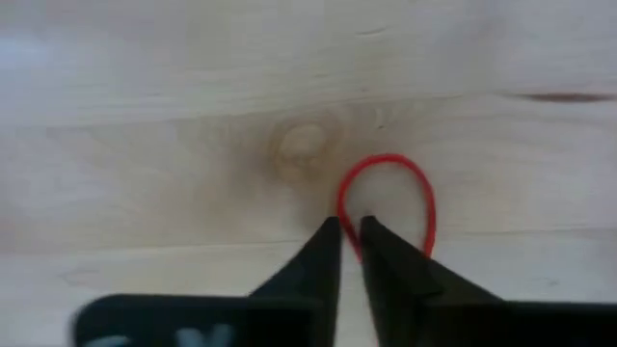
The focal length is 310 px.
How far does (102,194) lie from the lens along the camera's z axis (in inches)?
4.11

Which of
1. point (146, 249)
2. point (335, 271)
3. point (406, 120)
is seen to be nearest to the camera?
point (335, 271)

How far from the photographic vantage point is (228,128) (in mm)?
94

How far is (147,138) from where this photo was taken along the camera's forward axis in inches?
3.82

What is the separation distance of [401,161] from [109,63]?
91mm

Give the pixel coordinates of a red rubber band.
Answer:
(388, 197)

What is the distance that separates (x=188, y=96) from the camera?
3.63 inches

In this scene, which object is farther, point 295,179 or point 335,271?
point 295,179

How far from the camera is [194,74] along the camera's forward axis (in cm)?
9.0

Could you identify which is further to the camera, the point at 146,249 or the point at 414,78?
the point at 146,249

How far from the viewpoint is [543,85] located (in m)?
0.084

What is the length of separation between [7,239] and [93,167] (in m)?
0.049

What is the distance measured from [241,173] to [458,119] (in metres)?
0.066

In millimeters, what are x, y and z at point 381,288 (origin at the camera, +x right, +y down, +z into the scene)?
(17, 28, 77)

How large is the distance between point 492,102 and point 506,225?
39 millimetres

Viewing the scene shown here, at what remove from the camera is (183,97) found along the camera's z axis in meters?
0.092

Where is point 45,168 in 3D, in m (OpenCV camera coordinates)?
(-0.089, -0.003, 0.103)

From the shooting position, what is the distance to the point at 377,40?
84 millimetres
